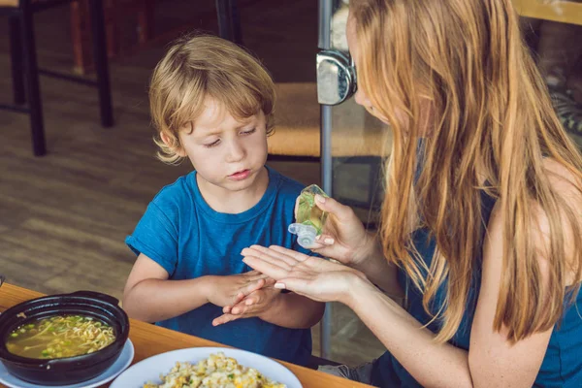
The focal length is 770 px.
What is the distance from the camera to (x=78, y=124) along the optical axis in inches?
146

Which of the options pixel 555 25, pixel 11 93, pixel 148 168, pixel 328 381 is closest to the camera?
pixel 328 381

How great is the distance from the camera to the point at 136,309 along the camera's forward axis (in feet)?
4.49

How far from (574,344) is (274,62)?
353 centimetres

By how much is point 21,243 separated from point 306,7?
11.6ft

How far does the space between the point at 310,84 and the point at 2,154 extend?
1.67 metres

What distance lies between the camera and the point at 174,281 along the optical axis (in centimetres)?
135

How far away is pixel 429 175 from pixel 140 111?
2982 mm

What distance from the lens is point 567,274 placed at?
1053 mm

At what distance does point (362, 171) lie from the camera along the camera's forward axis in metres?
2.01

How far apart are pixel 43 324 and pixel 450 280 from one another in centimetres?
57

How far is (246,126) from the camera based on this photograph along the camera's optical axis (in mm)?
1357

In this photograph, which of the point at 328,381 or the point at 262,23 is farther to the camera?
the point at 262,23

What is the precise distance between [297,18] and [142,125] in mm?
2102

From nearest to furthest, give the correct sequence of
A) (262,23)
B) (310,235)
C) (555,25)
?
(310,235)
(555,25)
(262,23)

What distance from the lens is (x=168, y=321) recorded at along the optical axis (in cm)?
149

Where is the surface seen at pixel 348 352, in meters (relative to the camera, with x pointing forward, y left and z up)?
(2.21, -0.17, -0.45)

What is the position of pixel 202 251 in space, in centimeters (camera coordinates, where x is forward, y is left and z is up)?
(145, 17, -11)

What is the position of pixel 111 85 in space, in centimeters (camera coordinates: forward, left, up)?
(413, 96, 58)

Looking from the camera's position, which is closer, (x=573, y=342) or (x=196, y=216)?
(x=573, y=342)

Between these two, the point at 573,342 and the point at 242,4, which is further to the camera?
the point at 242,4

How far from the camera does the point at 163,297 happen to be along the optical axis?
134cm

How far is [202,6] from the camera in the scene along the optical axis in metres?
5.47
